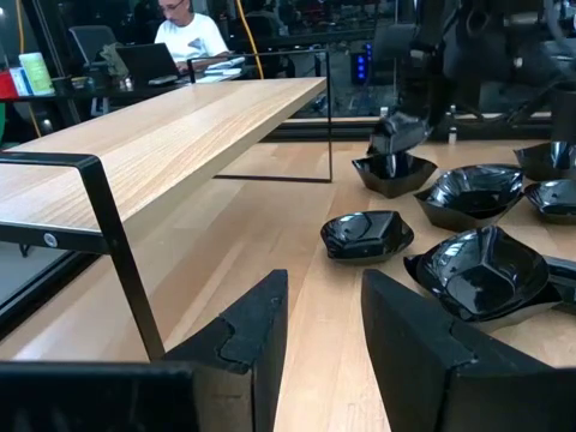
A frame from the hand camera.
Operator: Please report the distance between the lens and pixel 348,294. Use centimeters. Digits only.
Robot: 33.7
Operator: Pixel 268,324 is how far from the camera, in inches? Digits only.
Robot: 2.8
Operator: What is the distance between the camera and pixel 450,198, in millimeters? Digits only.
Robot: 418
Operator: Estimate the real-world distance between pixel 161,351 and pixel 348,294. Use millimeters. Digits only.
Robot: 174
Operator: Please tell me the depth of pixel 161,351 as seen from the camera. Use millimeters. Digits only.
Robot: 214
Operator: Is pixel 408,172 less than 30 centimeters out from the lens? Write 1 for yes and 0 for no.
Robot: 0
